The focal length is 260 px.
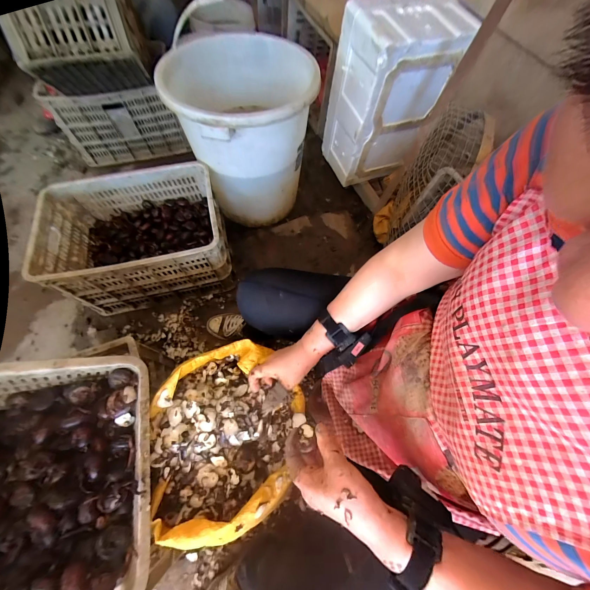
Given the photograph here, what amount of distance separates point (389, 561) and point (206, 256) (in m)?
0.709

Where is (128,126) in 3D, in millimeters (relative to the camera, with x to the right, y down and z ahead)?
(-735, -747, 1134)

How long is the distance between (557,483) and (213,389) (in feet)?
1.588

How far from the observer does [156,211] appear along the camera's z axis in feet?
3.024

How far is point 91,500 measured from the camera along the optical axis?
39.6cm

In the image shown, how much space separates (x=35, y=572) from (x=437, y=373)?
2.061ft

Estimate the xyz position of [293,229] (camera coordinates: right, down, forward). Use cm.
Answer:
(-0.8, -28.6, 111.7)

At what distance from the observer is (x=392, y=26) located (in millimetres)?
766

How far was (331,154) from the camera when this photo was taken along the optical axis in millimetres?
1143

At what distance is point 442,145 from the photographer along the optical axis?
0.618m

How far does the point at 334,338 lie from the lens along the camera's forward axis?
0.425 m

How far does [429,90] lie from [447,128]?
351 millimetres

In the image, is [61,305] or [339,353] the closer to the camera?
[339,353]

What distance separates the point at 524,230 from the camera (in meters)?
0.201

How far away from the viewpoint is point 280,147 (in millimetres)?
768

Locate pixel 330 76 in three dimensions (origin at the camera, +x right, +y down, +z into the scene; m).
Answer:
(0.141, -0.871, 1.021)

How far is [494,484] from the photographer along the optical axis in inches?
8.50

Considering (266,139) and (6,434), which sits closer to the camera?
(6,434)

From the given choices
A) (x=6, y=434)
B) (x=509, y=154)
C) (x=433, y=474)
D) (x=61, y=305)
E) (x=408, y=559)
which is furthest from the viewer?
(x=61, y=305)

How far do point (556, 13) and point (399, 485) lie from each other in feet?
3.792

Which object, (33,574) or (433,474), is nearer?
(433,474)

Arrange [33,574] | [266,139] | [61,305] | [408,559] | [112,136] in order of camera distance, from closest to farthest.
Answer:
[408,559] → [33,574] → [266,139] → [61,305] → [112,136]

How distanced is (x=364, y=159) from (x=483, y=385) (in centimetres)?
101.4
